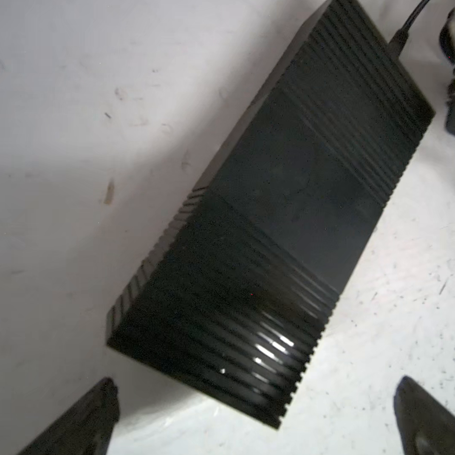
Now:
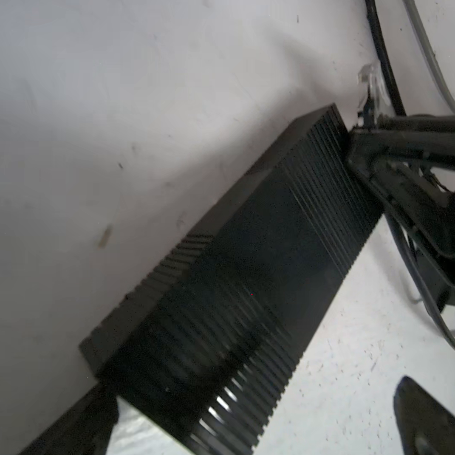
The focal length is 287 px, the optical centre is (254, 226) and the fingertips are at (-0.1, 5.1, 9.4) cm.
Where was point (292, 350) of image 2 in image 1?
[326, 290]
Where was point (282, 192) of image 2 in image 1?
[286, 119]
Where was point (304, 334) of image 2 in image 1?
[339, 271]
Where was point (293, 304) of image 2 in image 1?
[319, 244]
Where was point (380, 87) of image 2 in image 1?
out of view
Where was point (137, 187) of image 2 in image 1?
[131, 135]
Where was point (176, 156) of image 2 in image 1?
[167, 92]
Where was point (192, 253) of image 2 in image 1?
[186, 210]
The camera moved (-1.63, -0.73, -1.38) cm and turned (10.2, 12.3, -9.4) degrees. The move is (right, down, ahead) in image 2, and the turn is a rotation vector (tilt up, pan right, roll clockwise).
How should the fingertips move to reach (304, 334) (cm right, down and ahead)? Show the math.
In image 1: (339, 271)
Lens distortion: small
With the camera's turn undone = (339, 271) rotated by (-10.2, -12.3, 9.4) degrees = (265, 331)
Shift in x = 265 − 304 = -39 px
Pixels from centre = 265 − 254 = 11 px
Depth = (focal length × move right − pixels from centre × move ahead) / shift = (287 × (-1.63) − 11 × (-1.38)) / (-39) = (-467.81 − (-15.18)) / (-39) = -452.63 / (-39) = 11.6 cm
Right of the camera ≈ 2.0 cm
Down from the camera ≈ 4.1 cm
Offset = (right, down, depth) − fingertips = (2.0, 4.1, 11.6) − (-0.1, 5.1, 9.4) = (2.1, -1.0, 2.2) cm
Would closing now pinch that exact spot? no
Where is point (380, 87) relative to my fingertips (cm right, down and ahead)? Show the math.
In image 1: out of view, so can't triangulate
Estimated depth ≈ 12.9 cm
Right of the camera ≈ 5.7 cm
Down from the camera ≈ -5.8 cm
Offset = (right, down, depth) − fingertips = (5.7, -5.8, 12.9) − (-0.1, 5.1, 9.4) = (5.8, -10.9, 3.5) cm
Would closing now pinch that exact spot? no
